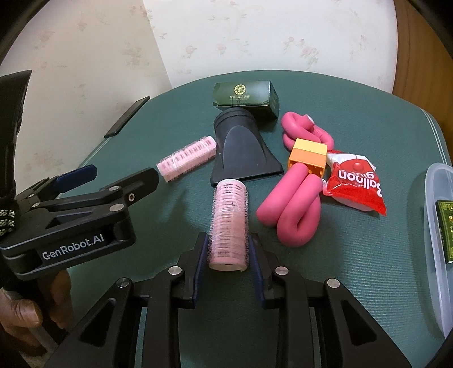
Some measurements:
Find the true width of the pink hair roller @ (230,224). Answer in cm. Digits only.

2.7

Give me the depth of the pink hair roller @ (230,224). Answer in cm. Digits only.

11.9

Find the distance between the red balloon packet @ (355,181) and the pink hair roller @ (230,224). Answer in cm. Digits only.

10.6

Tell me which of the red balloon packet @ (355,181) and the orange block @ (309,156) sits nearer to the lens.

red balloon packet

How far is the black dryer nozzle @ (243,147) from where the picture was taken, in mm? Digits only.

162

